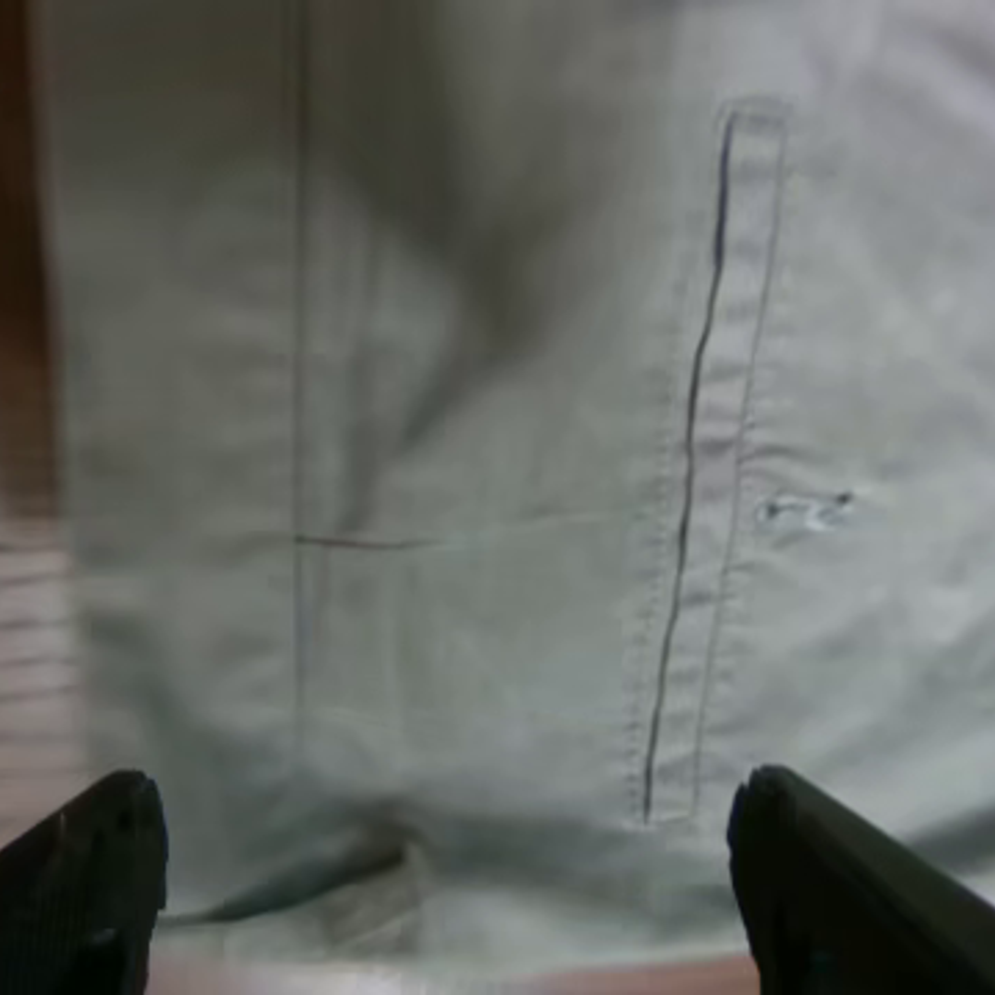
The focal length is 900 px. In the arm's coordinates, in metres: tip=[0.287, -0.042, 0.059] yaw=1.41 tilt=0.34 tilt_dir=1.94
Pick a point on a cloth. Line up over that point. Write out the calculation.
Cloth: pixel (700, 357)
Spot straight below the gripper: (329, 579)
Error right in the image ~ 0.071 m
Error up in the image ~ 0.037 m
Image right, in the arm's axes = (cos(yaw), sin(yaw)) = (cos(1.41), sin(1.41)) = (0.160, 0.987)
Image up, in the arm's axes = (-sin(yaw), cos(yaw)) = (-0.987, 0.160)
Move = error right * image right + error up * image up = 0.071 * (0.160, 0.987) + 0.037 * (-0.987, 0.160) = (-0.025, 0.076) m
New position = tip + move = (0.287, -0.042) + (-0.025, 0.076) = (0.262, 0.034) m
Distance to move = sqrt((-0.025)**2 + 0.076**2) = 0.080 m
Lined up before moving (within 0.02 m)? 0.080 >= 0.02, so no
